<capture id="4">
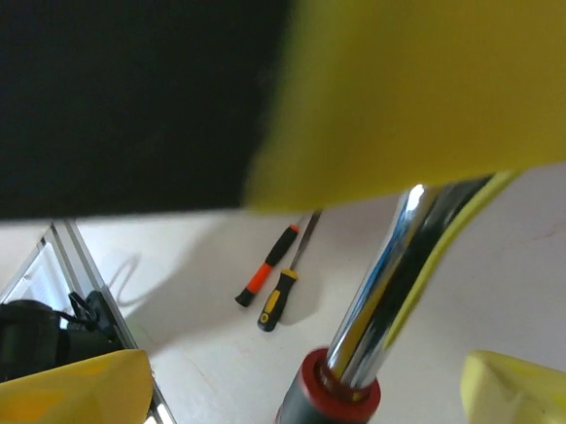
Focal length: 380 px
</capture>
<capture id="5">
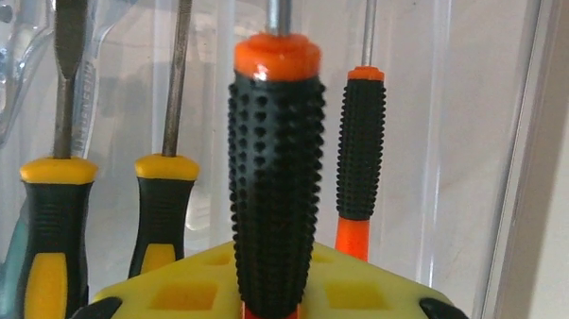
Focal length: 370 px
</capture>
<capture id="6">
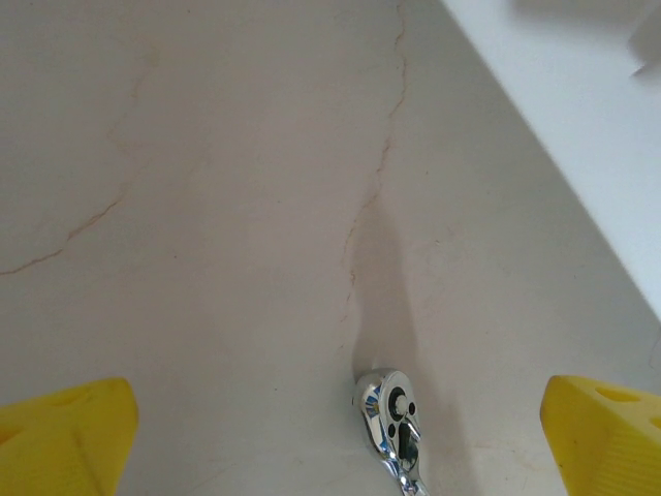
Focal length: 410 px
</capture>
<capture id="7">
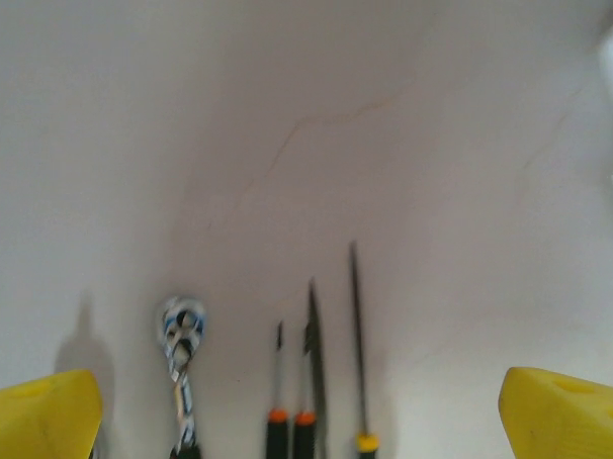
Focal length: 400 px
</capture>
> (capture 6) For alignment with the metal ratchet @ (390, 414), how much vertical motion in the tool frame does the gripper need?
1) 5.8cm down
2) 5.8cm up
1) 5.8cm down
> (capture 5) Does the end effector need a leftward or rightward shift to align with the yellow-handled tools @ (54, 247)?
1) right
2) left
2) left
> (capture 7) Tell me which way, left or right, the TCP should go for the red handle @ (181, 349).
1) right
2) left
2) left
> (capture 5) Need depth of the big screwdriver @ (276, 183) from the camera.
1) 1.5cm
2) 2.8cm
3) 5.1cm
3) 5.1cm
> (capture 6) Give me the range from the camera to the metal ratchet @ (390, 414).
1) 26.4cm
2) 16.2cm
2) 16.2cm
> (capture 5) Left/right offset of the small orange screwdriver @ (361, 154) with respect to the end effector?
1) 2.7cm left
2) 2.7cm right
2) 2.7cm right
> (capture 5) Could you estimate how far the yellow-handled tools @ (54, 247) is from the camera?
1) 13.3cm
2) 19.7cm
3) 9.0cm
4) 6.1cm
3) 9.0cm
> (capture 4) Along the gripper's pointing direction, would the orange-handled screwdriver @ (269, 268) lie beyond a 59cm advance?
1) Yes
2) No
2) No
